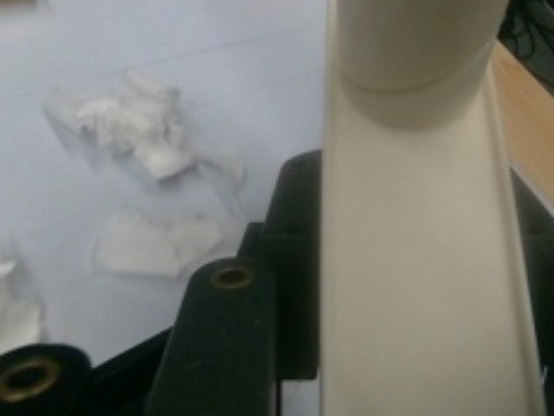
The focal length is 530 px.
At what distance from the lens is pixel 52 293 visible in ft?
0.601

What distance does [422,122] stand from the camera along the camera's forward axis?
8.8 centimetres

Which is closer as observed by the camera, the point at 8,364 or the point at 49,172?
the point at 8,364

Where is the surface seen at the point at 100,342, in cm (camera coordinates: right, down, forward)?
(-5.5, 4.2, 17.8)

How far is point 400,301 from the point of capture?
0.073 meters

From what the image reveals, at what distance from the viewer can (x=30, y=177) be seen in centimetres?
20.2

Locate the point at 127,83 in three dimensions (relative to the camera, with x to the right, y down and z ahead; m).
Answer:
(-0.063, -0.054, 0.233)

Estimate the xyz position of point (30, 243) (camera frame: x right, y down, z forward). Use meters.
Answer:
(-0.082, 0.011, 0.190)

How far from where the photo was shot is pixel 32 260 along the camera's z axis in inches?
7.37

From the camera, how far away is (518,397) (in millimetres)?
65

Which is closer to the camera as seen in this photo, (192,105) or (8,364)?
(8,364)

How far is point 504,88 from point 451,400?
0.981ft

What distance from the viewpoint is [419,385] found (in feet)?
0.222

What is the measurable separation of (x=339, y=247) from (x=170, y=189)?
0.142 meters

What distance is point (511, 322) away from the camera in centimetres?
6.9

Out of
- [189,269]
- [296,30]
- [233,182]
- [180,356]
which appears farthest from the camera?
[296,30]

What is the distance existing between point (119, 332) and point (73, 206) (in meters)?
0.050

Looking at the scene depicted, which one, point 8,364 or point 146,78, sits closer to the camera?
point 8,364

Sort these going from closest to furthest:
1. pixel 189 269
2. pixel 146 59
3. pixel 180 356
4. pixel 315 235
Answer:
pixel 180 356 → pixel 315 235 → pixel 189 269 → pixel 146 59

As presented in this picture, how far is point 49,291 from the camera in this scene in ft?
0.601

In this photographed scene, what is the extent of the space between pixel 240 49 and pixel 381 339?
0.698 ft

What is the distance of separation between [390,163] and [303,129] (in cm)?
15.9
